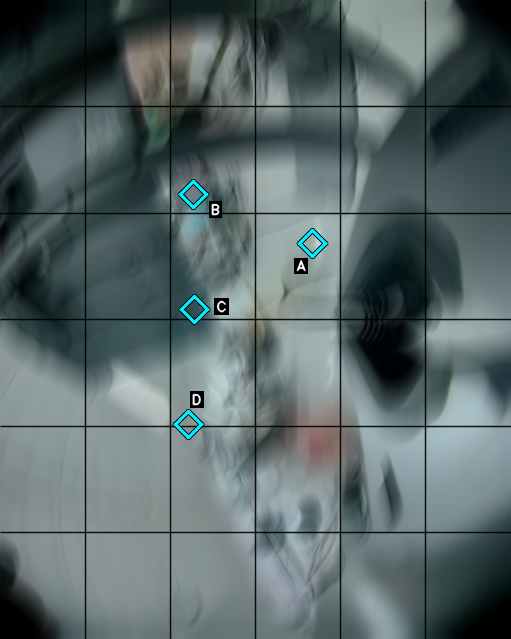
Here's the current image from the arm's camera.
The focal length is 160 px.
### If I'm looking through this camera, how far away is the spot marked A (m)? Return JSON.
{"answer_m": 1.37}

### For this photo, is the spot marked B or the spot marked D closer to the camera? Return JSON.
{"answer": "spot marked B"}

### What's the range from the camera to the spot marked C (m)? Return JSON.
{"answer_m": 0.41}

